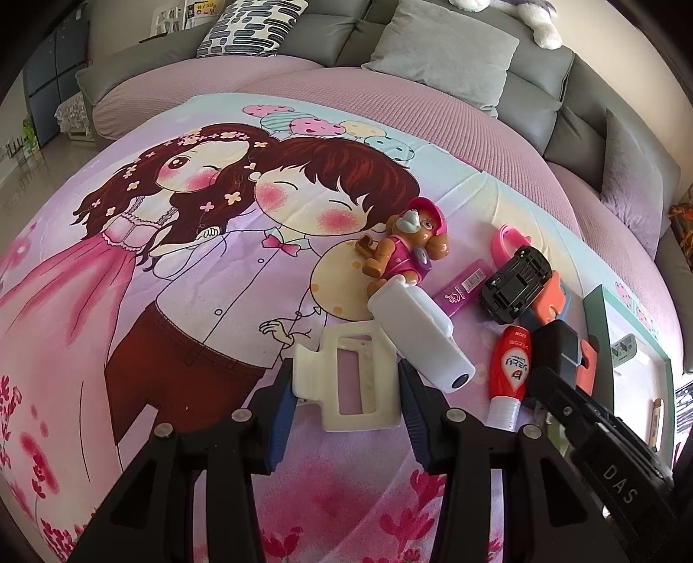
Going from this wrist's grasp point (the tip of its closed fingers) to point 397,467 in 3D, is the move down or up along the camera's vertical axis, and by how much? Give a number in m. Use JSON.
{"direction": "down", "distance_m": 0.049}

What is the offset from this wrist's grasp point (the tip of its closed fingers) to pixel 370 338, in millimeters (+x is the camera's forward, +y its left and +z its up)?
(-11, -12, 17)

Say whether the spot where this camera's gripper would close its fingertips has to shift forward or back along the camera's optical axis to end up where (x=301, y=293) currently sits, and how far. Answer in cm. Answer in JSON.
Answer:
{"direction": "forward", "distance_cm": 2.2}

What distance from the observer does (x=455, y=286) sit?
0.541ft

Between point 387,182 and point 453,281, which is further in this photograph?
point 387,182

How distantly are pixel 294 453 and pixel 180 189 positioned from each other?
20.6cm

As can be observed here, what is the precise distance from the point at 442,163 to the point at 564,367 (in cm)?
25.0

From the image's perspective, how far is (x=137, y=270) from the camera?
5.27 inches

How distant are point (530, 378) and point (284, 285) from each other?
161 millimetres

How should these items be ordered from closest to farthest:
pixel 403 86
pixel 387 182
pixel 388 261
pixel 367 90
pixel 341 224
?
pixel 388 261 → pixel 341 224 → pixel 387 182 → pixel 367 90 → pixel 403 86

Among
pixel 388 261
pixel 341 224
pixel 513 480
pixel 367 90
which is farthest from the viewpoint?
pixel 367 90

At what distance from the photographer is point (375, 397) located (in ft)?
0.346

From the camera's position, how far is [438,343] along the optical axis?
4.14 inches

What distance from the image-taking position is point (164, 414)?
10.1cm

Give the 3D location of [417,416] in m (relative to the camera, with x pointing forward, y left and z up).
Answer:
(0.083, -0.025, -0.041)

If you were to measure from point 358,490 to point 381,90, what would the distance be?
2.006 ft

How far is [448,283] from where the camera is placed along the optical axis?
6.59 inches

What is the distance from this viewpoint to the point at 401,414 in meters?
0.103

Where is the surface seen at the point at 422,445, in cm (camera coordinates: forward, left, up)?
(7.3, -2.5, -4.7)

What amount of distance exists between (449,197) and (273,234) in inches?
6.56

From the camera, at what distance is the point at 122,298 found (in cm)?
12.2

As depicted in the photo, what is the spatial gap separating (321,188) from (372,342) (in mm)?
136

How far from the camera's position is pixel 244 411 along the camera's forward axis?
79 millimetres

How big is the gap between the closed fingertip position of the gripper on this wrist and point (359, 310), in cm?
3.7

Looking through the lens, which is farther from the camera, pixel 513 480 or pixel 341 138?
pixel 341 138

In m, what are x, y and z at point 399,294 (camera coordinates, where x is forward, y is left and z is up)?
(0.113, -0.023, 0.002)
